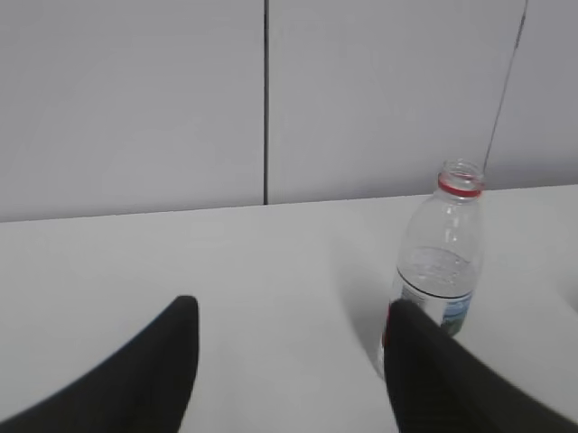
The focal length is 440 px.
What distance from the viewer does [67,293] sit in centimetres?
46.9

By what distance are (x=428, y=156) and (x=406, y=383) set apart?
26.25 inches

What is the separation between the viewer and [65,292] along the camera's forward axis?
1.542ft

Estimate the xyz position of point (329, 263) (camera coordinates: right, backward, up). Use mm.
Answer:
(45, -527, -71)

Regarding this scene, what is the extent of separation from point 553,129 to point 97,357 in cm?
73.2

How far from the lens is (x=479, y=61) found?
0.654 metres

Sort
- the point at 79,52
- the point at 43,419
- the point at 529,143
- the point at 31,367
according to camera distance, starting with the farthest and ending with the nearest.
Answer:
the point at 529,143
the point at 79,52
the point at 31,367
the point at 43,419

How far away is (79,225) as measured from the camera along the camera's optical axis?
0.581m

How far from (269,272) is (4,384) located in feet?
0.865

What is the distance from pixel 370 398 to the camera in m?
0.372

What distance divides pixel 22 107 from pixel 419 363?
59.7 cm

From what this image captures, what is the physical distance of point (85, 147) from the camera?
1.934 feet

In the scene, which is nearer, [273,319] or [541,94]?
[273,319]

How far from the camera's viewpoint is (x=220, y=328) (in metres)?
0.433

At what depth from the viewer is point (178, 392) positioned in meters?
0.097

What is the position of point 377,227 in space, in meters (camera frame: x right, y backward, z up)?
(0.117, -0.600, -0.032)

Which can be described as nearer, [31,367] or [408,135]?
[31,367]

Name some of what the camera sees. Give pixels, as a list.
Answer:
- bottle [440,266]
